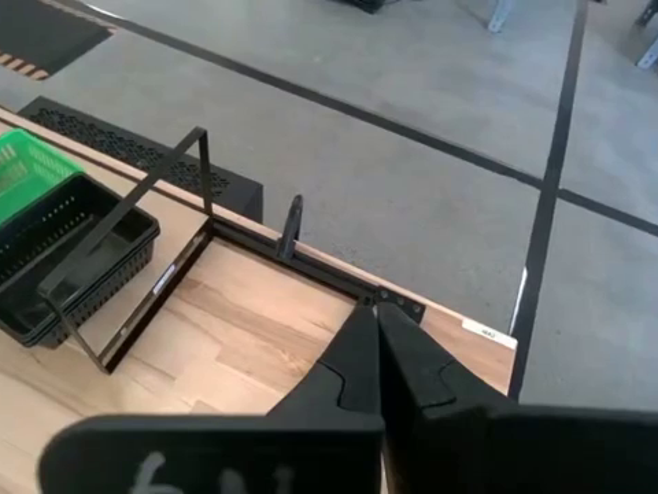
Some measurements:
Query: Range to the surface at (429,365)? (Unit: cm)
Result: 7.3 cm
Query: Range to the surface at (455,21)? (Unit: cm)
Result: 274.8 cm
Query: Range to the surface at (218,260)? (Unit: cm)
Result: 54.6 cm
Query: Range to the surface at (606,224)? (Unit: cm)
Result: 189.2 cm
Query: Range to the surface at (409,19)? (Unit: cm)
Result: 267.3 cm
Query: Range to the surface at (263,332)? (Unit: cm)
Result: 50.1 cm
